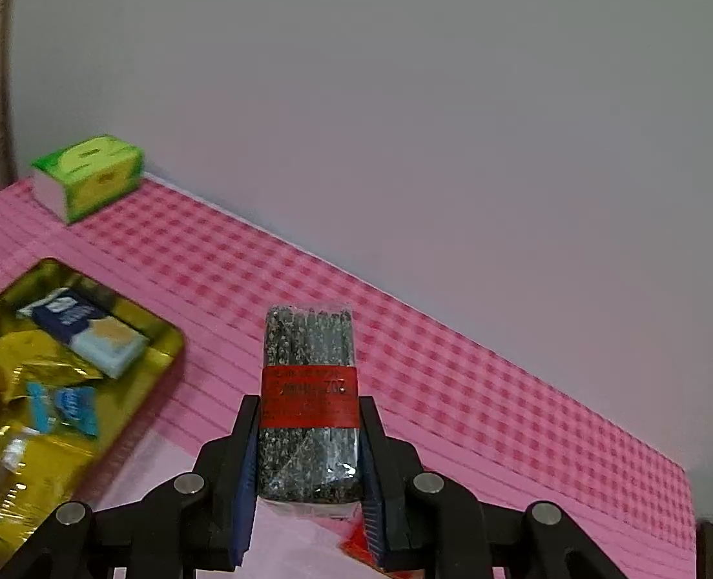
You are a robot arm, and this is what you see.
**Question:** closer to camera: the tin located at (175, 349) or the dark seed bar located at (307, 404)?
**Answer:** The dark seed bar, I think.

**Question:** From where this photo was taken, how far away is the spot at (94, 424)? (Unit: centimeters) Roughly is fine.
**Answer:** I'd estimate 23 cm.

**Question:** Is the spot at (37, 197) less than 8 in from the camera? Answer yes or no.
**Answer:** No

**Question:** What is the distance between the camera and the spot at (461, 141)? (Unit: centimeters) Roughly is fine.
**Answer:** About 39 cm.

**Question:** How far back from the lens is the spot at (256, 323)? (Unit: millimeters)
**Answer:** 400 mm.

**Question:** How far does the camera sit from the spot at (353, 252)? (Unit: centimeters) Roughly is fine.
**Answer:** It's 50 cm away.

